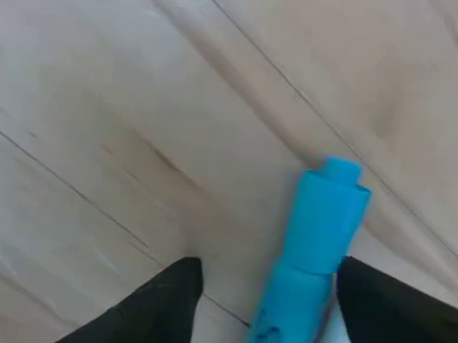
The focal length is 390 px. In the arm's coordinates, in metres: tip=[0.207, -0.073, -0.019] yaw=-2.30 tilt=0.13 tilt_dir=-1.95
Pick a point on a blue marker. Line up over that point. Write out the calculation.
Blue marker: at (304, 284)
Spot straight below the gripper: (264, 268)
Gap right in the picture: about 0.008 m
Gap up in the picture: about 0.002 m
Picture right, in the arm's axes = (cos(yaw), sin(yaw)) = (cos(-2.30), sin(-2.30)) = (-0.666, -0.746)
Picture up, in the arm's axes = (-sin(yaw), cos(yaw)) = (0.746, -0.666)
Move = gap right * picture right + gap up * picture up = 0.008 * (-0.666, -0.746) + 0.002 * (0.746, -0.666) = (-0.004, -0.007) m
Goal = tip + move = (0.207, -0.073) + (-0.004, -0.007) = (0.203, -0.080) m
Distance to move = sqrt((-0.004)^2 + (-0.007)^2) = 0.008 m
Lined up already (within 0.02 m)? 0.008 < 0.02, so yes
